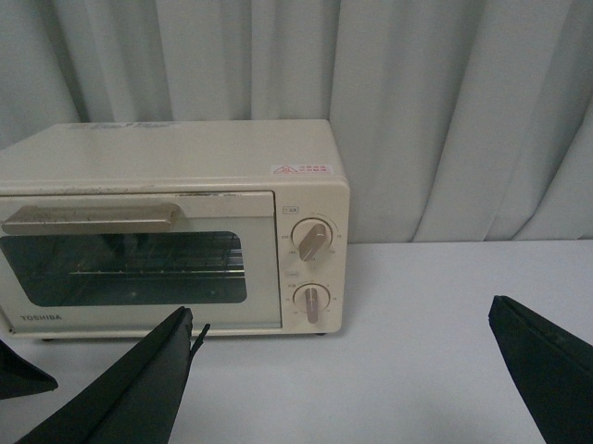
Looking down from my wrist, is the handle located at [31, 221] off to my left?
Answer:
yes
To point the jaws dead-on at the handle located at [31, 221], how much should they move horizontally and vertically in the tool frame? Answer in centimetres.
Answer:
left: 22.0 centimetres, then down: 7.3 centimetres
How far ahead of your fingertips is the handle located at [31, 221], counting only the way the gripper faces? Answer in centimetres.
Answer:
around 17.7 centimetres
